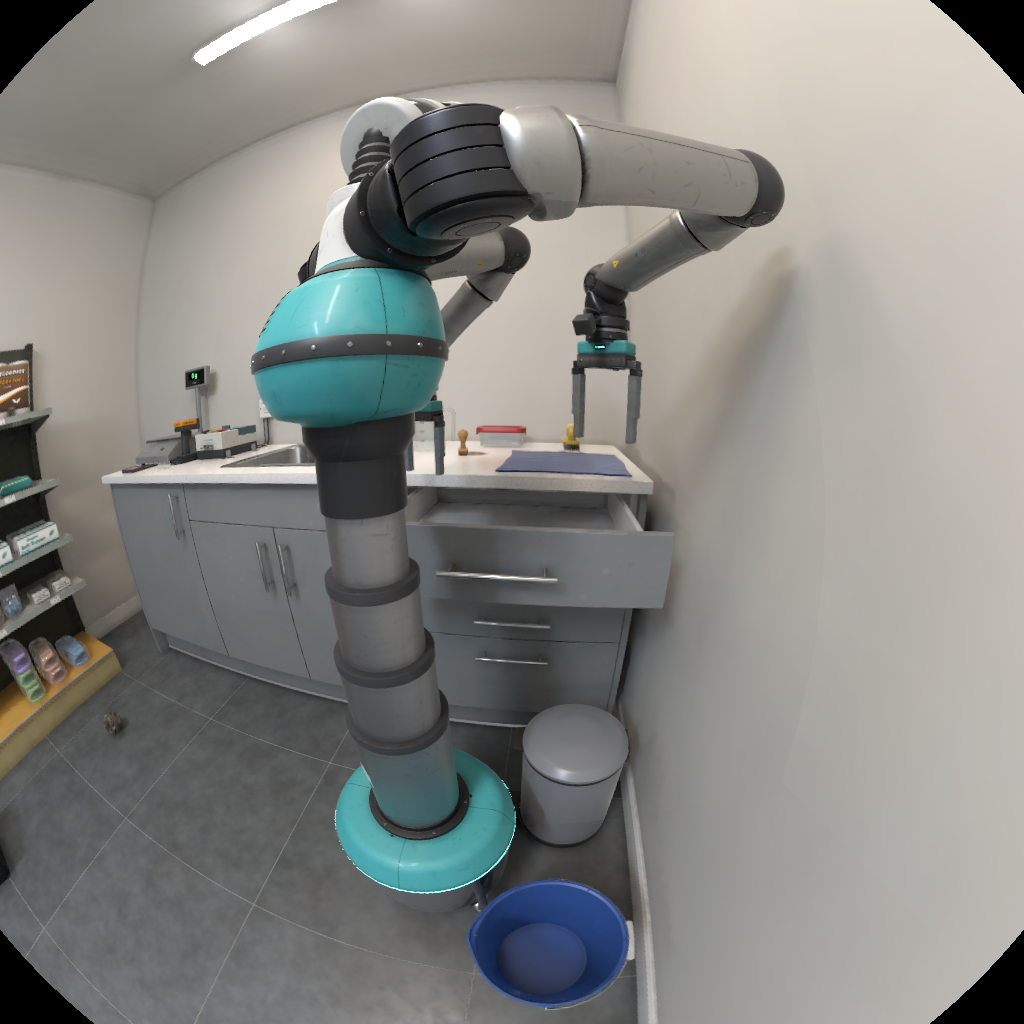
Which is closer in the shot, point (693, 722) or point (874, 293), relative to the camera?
point (874, 293)

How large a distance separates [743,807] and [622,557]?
44.7 cm

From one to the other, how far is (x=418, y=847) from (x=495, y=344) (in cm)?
149.7

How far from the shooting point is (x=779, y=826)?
0.278 m

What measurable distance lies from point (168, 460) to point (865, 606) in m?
2.015

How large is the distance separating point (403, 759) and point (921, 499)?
0.645 metres

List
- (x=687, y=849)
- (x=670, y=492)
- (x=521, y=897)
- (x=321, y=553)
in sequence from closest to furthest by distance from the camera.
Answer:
(x=687, y=849)
(x=521, y=897)
(x=670, y=492)
(x=321, y=553)

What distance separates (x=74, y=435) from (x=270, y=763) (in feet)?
6.461

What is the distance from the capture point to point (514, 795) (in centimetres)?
94.1

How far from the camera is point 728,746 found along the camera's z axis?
459 millimetres

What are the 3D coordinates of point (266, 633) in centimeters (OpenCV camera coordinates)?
(-87.3, 43.2, 118.6)

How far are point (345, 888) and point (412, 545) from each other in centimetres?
92.9

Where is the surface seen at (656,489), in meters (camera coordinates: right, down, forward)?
(0.387, -0.060, 1.018)

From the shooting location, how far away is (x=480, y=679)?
1131 mm

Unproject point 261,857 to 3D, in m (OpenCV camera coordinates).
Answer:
(-0.684, 0.944, 0.637)

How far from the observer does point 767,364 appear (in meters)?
0.429

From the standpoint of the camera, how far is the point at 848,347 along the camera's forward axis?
10.35 inches

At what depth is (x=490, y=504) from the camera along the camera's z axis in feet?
3.894

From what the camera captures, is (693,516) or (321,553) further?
(321,553)

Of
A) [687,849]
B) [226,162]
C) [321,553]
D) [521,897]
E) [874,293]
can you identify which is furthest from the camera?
[226,162]

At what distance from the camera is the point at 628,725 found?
1087 mm

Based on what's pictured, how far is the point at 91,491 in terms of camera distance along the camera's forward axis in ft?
4.300

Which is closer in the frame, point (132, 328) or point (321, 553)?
point (321, 553)
